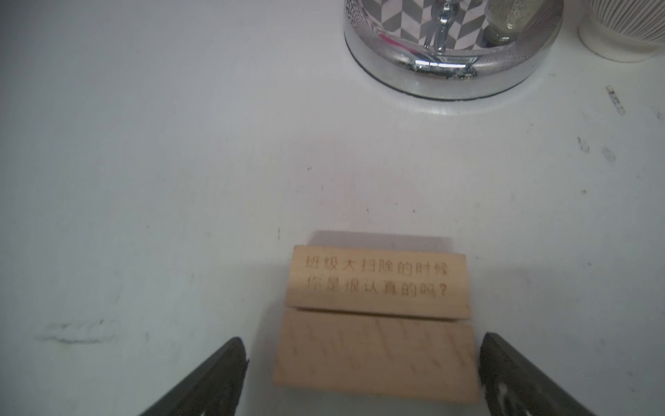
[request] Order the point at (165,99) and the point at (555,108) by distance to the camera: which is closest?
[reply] point at (555,108)
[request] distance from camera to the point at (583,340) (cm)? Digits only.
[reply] 9.7
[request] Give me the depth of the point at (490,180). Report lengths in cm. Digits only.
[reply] 12.8
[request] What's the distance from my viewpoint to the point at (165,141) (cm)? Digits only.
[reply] 15.3
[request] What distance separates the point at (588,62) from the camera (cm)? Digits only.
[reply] 15.4
